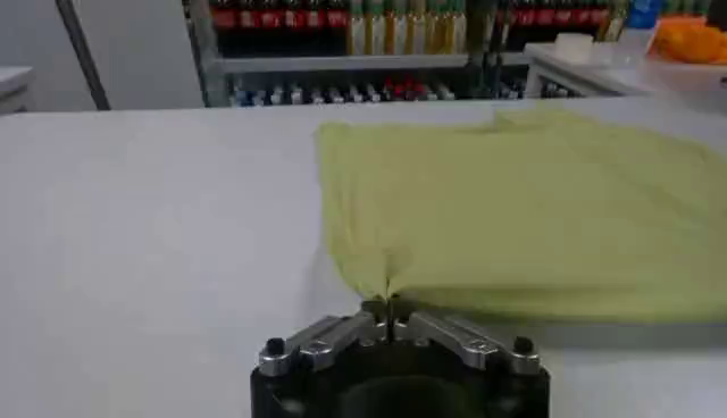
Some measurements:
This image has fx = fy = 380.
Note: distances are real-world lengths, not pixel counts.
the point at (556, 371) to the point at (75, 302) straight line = 342 millimetres
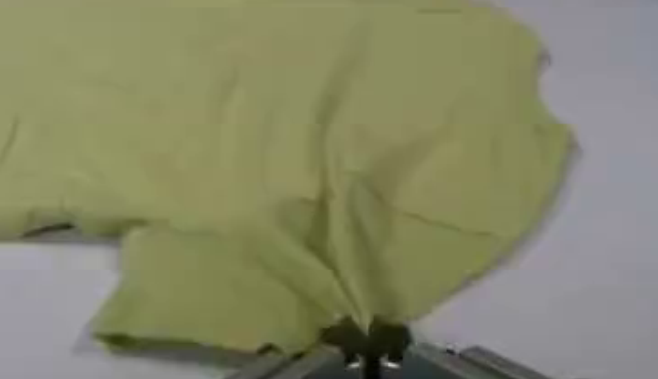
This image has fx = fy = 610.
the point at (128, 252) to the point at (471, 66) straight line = 281 millimetres
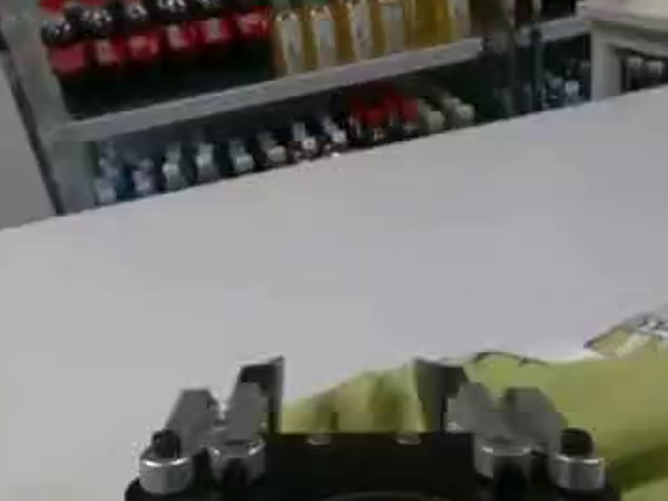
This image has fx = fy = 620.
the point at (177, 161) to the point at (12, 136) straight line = 696 millimetres
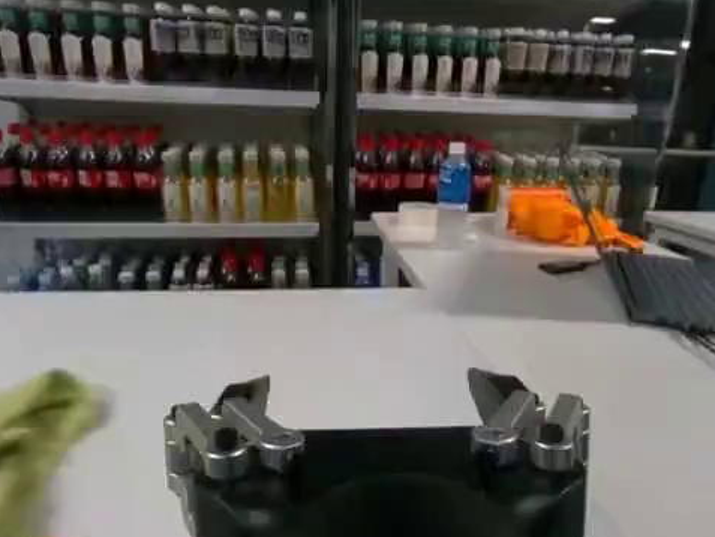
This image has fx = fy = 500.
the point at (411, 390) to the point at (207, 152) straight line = 1140 millimetres
